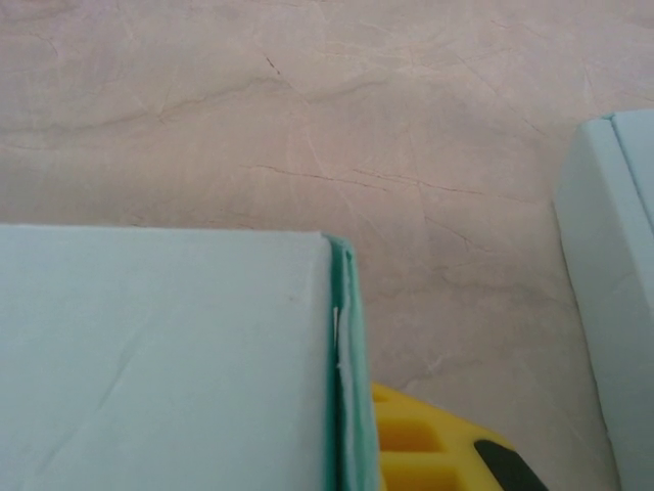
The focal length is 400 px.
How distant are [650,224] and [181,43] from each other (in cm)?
25.9

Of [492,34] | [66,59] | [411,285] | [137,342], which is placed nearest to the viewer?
[137,342]

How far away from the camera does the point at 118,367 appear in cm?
5.6

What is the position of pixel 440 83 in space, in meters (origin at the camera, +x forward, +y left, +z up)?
(0.193, -0.057, 0.079)

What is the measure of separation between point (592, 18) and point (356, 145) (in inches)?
5.25

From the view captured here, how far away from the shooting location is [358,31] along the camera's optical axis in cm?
22.3

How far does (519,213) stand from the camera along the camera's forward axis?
0.154 m

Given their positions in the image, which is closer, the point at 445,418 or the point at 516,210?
the point at 445,418

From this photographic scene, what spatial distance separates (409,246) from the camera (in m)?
0.156

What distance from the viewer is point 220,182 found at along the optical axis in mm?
190

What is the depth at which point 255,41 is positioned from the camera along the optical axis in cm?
23.7

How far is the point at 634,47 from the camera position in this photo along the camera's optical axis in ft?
0.594

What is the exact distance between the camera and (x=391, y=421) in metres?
0.070

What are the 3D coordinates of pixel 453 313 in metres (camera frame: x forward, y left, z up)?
(0.141, -0.046, -0.023)

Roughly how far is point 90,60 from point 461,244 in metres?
0.262

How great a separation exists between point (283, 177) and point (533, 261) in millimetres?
108

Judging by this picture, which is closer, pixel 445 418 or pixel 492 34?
pixel 445 418
